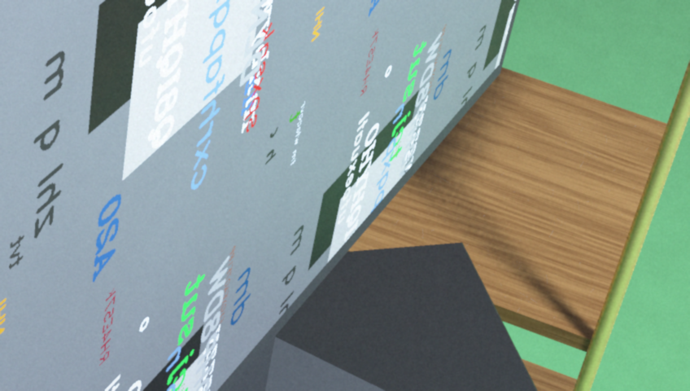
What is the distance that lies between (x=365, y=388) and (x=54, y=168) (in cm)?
42.9

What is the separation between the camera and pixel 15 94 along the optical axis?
43.2 centimetres

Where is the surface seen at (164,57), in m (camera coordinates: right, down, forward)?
(-0.053, -0.041, 0.507)

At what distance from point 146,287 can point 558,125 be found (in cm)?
92.1

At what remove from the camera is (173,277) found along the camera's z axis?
0.592 metres

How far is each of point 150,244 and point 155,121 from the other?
0.055 m

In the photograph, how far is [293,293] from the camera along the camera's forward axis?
0.735m

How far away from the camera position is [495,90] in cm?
148.0

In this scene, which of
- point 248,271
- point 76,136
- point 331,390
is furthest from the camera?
point 331,390

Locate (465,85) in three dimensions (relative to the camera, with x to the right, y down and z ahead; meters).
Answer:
(0.061, -0.055, 0.861)

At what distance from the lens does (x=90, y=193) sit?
0.499 metres

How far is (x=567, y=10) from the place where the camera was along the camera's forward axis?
2.844m

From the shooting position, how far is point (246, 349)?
70.6cm

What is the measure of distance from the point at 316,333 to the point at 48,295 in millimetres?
422

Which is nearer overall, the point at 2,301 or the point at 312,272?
the point at 2,301

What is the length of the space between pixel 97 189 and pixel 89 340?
6.6cm

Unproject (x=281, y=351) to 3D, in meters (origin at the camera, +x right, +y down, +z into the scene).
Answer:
(-0.033, 0.081, 0.887)

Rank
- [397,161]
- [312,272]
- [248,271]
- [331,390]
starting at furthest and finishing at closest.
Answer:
[331,390]
[397,161]
[312,272]
[248,271]

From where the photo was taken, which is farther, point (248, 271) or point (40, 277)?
point (248, 271)

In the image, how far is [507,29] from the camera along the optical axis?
893 mm

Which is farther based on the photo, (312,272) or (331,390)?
(331,390)

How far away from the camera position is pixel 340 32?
2.121 ft

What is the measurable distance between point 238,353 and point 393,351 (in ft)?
0.750
